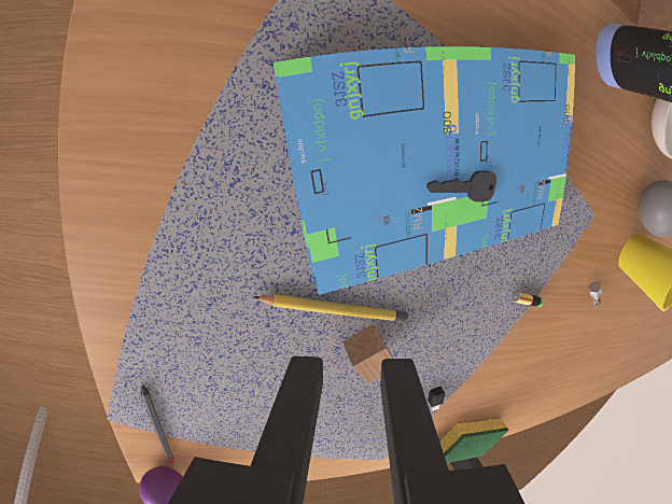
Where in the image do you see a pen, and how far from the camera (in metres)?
(333, 307), 0.245 metres

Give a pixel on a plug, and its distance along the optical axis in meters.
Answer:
[436, 397], 0.338 meters

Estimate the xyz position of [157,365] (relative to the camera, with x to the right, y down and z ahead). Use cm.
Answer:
(-13.8, 8.7, 24.0)

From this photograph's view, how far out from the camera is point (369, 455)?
1.280 feet

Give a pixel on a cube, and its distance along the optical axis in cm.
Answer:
(367,352), 25.5 cm

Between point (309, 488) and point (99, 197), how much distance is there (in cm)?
245.2

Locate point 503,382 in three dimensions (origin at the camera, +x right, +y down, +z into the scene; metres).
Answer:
(0.211, 0.167, 0.393)

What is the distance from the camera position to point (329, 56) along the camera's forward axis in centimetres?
15.3

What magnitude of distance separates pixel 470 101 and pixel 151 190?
19.0cm

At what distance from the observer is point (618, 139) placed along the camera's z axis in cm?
25.2

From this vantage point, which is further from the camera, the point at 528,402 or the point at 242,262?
the point at 528,402

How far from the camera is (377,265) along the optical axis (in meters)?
0.222

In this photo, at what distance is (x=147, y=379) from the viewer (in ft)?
0.801

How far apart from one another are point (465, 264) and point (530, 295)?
0.324 ft

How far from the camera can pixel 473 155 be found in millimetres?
200

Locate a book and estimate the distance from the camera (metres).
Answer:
[415,140], 0.186 metres

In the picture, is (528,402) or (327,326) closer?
(327,326)

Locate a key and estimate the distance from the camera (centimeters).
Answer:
(470, 186), 20.7 centimeters

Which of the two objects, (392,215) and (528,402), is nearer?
(392,215)

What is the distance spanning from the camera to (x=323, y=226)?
7.81 inches

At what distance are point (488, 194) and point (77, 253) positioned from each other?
0.880ft

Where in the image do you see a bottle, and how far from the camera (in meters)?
(670,67), 0.141 meters

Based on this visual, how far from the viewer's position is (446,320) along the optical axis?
11.67 inches
